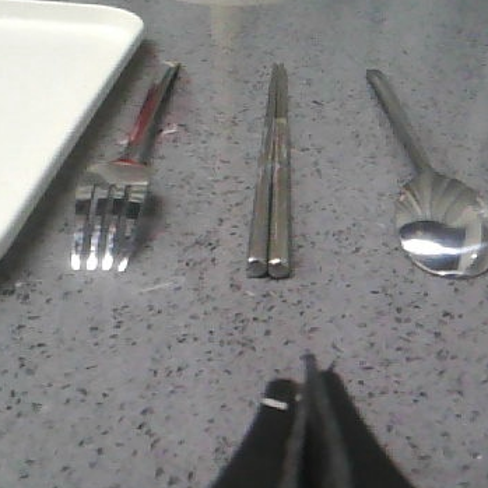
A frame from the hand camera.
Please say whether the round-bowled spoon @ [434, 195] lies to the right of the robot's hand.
Yes
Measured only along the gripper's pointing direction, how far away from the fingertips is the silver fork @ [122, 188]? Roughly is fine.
5 in
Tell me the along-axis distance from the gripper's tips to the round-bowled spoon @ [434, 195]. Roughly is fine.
6 in
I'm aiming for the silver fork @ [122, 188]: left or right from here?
Left
